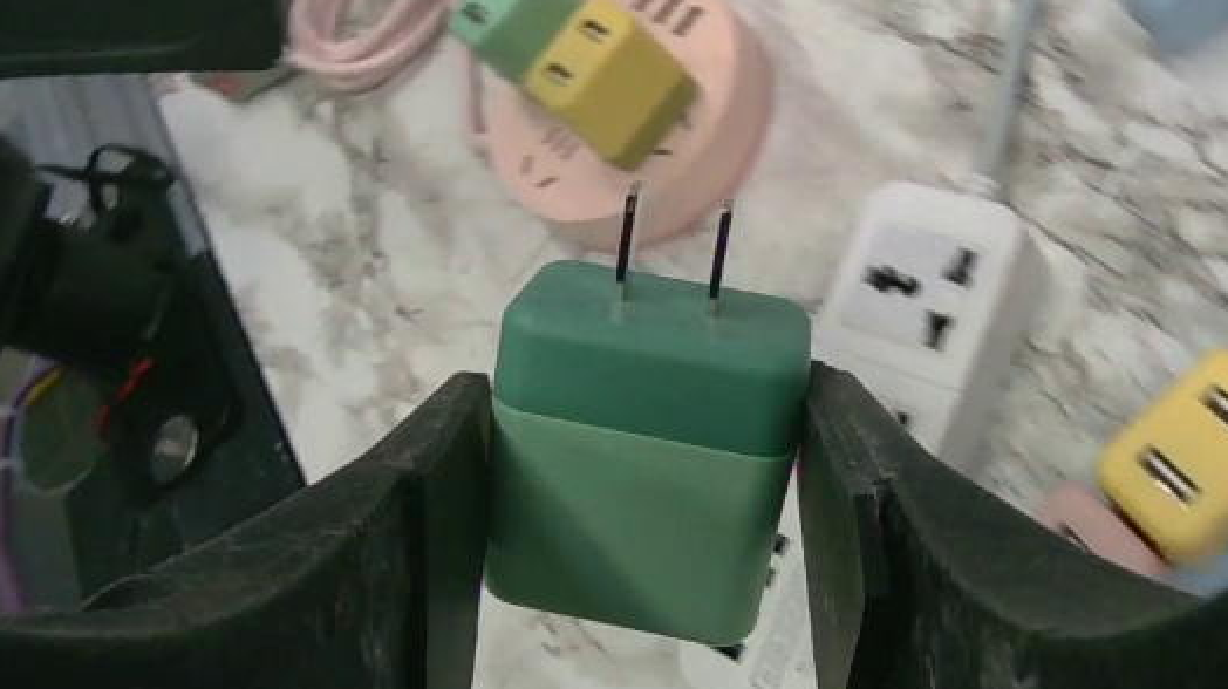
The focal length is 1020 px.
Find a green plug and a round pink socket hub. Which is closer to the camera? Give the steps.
Green plug: at (652, 366), depth ≈ 12.7 cm
Round pink socket hub: at (563, 183), depth ≈ 37.0 cm
Compare the depths: 12.7 < 37.0
Answer: green plug
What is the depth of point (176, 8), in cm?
14.7
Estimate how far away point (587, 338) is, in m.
0.128
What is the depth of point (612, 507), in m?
0.131
